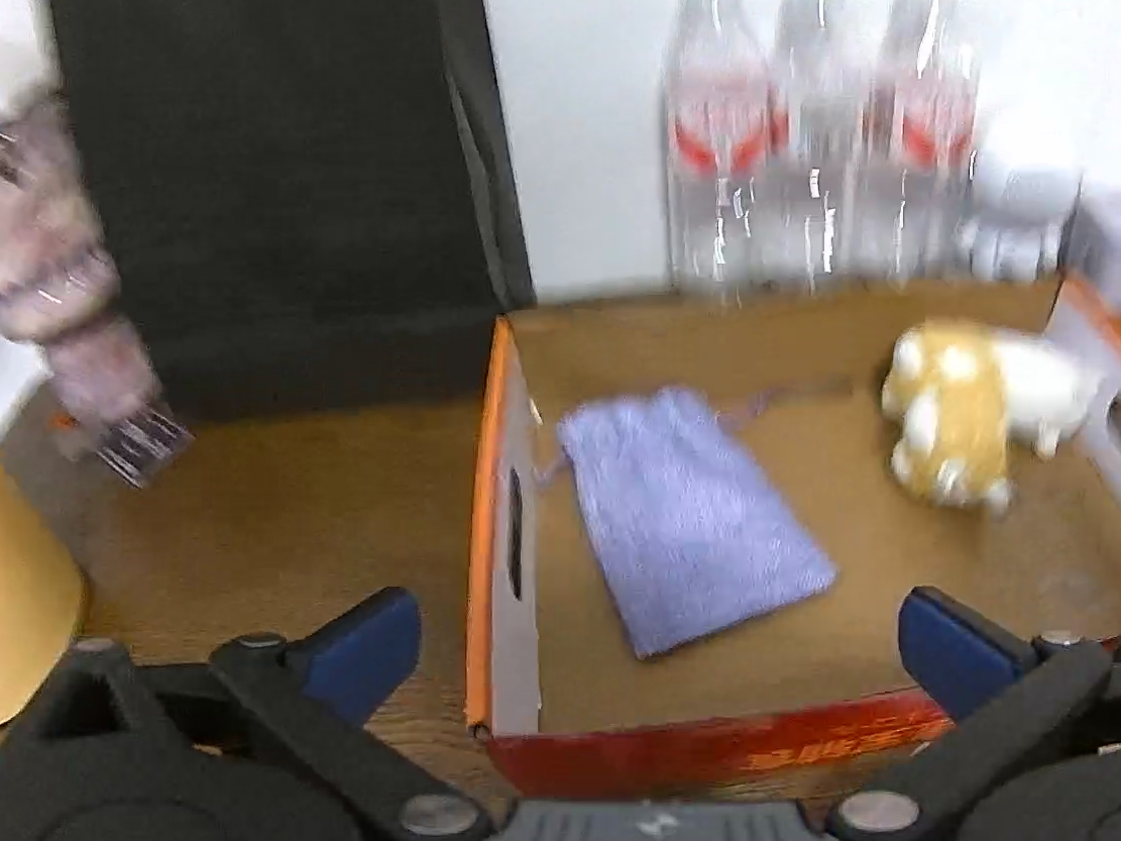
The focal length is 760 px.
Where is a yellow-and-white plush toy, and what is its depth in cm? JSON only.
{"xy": [961, 398], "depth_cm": 34.9}
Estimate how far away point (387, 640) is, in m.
0.124
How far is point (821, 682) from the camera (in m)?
0.295
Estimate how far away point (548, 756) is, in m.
0.227
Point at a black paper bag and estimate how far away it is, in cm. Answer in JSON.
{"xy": [285, 135], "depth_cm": 33.7}
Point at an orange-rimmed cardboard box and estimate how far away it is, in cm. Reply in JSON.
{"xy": [486, 499], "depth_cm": 29.0}
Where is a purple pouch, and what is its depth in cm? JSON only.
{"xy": [688, 509], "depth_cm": 36.1}
